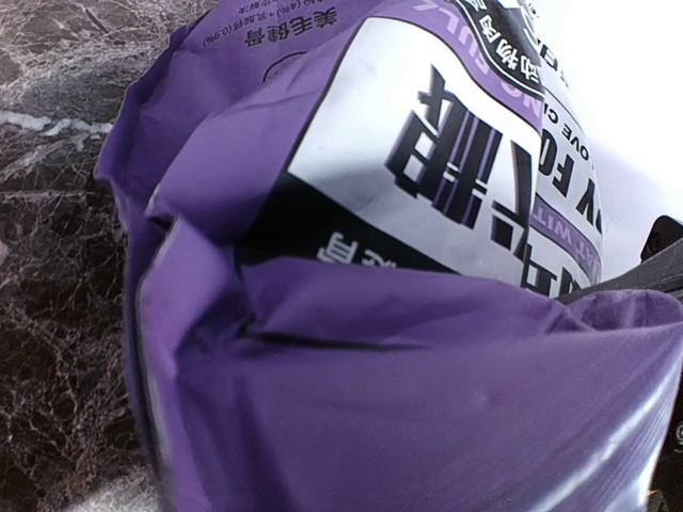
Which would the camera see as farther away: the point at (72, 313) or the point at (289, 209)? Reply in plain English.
The point at (72, 313) is the more distant one.
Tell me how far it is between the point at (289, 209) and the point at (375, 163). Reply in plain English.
I'd say 18 mm.
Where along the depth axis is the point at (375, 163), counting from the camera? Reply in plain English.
Somewhere near 65 mm.
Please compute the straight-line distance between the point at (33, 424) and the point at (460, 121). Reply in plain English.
It comes to 151 mm.
